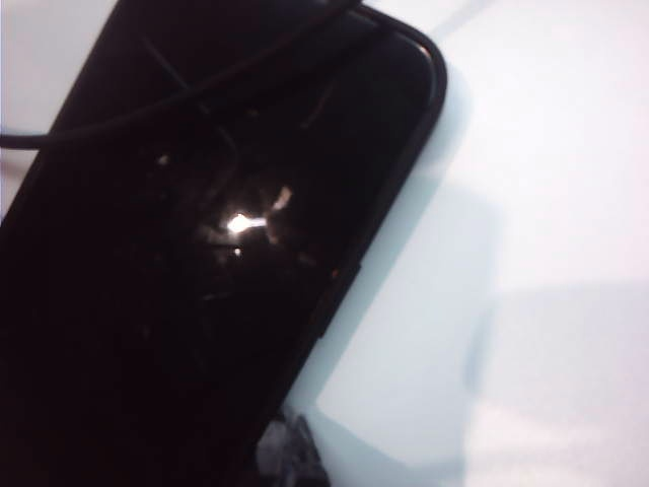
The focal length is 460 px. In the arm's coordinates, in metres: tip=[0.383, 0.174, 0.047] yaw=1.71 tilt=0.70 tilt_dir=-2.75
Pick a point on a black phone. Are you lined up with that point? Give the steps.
Black phone: pixel (181, 254)
Where the gripper would land if lowered vertically: (300, 410)
Error right in the picture ~ -0.028 m
Error up in the picture ~ 0.035 m
Picture right, in the arm's axes = (cos(yaw), sin(yaw)) = (cos(1.71), sin(1.71)) = (-0.139, 0.990)
Picture up, in the arm's axes = (-sin(yaw), cos(yaw)) = (-0.990, -0.139)
Move = error right * picture right + error up * picture up = -0.028 * (-0.139, 0.990) + 0.035 * (-0.990, -0.139) = (-0.031, -0.033) m
Goal = tip + move = (0.383, 0.174) + (-0.031, -0.033) = (0.352, 0.141) m
Length of the move = sqrt((-0.031)**2 + (-0.033)**2) = 0.045 m
Lined up (within 0.02 m)? 0.045 >= 0.02, so no
